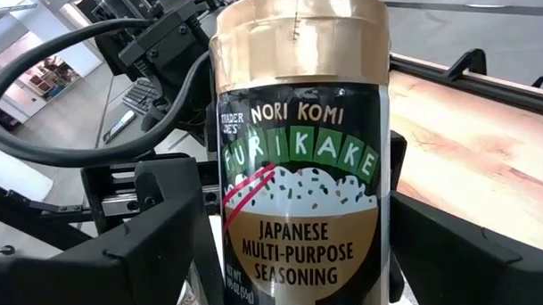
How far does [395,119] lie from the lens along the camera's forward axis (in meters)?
0.551

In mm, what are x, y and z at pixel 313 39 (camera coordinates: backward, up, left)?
(-75, 29, -11)

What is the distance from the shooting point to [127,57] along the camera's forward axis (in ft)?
0.646

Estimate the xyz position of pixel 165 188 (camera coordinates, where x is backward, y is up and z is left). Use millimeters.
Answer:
(-130, -16, 48)

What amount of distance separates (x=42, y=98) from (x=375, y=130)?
20.300ft

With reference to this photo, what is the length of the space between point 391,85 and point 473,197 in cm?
30.6

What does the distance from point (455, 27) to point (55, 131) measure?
4991mm

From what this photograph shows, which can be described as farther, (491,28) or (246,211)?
(491,28)

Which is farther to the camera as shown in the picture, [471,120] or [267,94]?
[471,120]

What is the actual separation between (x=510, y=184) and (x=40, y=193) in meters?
4.480

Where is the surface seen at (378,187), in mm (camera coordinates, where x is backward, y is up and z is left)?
(-83, -10, -30)

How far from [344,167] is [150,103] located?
3.682 feet

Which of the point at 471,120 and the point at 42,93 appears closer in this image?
the point at 471,120

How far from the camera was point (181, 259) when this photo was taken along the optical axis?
86 mm

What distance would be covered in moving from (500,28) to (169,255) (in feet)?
7.818

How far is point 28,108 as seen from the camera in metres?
4.698

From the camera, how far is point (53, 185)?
146.18 inches

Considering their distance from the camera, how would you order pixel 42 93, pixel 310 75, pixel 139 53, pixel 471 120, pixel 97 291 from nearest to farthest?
pixel 97 291 < pixel 310 75 < pixel 139 53 < pixel 471 120 < pixel 42 93

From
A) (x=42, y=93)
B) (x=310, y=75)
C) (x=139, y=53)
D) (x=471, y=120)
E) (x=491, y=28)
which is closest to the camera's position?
(x=310, y=75)

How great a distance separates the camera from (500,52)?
1.672 m

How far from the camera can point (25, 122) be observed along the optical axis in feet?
16.582

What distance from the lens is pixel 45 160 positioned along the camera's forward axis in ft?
0.308

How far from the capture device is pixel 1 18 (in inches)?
165.72
